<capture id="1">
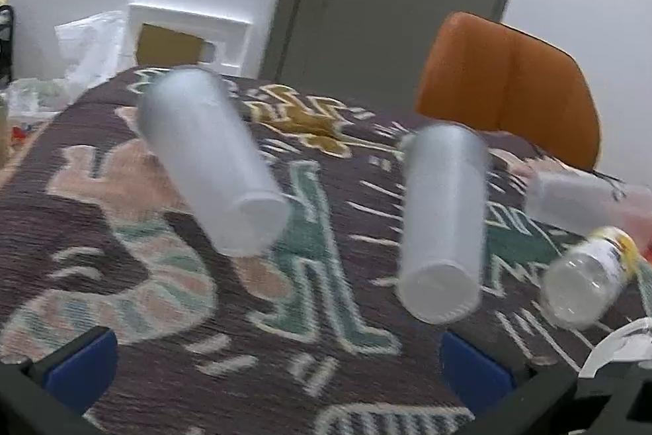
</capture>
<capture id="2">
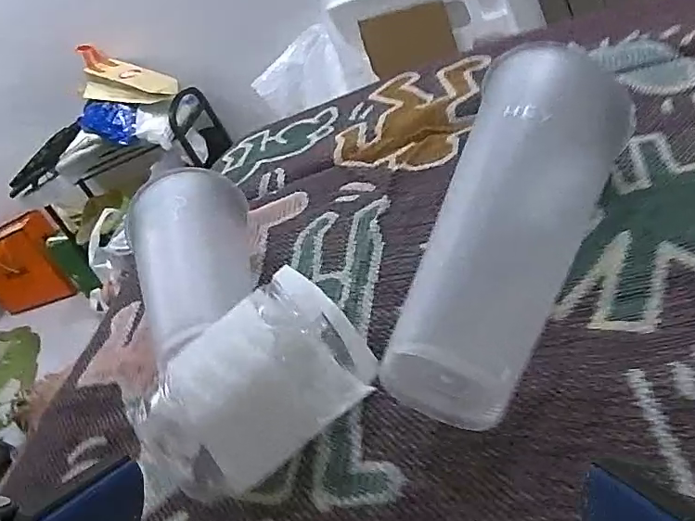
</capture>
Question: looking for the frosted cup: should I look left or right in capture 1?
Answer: left

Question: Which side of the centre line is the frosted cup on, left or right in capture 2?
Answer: right

